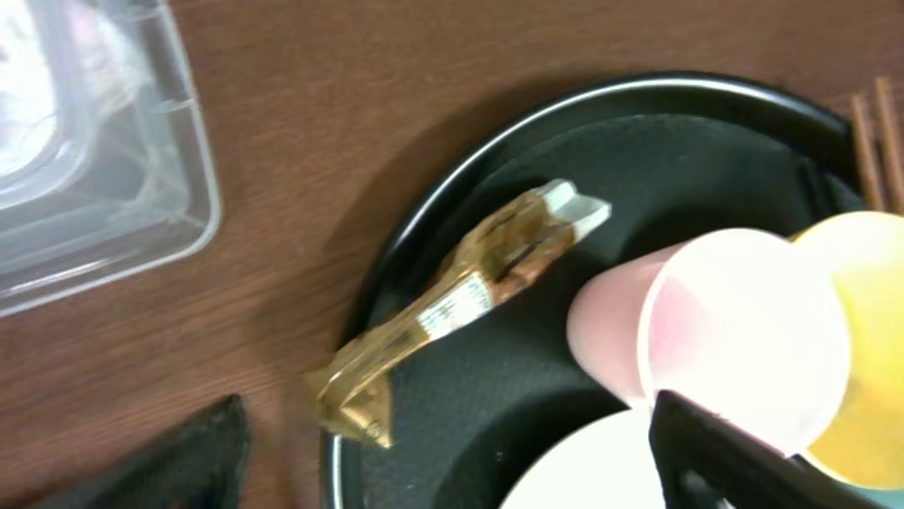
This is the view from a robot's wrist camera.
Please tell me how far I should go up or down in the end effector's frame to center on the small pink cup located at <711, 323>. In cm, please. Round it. The up/down offset of the small pink cup located at <711, 323> from the tool axis, in the end effector's frame, is 4 centimetres down.
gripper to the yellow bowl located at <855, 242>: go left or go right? Relative to my fingers, the yellow bowl located at <855, 242> is on my right.
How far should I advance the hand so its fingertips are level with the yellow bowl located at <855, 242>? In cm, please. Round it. In the gripper's forward direction, the gap from the tips to the yellow bowl located at <855, 242> measures 12 centimetres.
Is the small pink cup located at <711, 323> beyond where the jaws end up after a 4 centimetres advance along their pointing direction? yes
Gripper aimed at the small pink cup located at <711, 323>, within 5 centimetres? no
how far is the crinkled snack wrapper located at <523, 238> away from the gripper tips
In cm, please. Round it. The crinkled snack wrapper located at <523, 238> is located 12 centimetres from the end effector's fingertips.
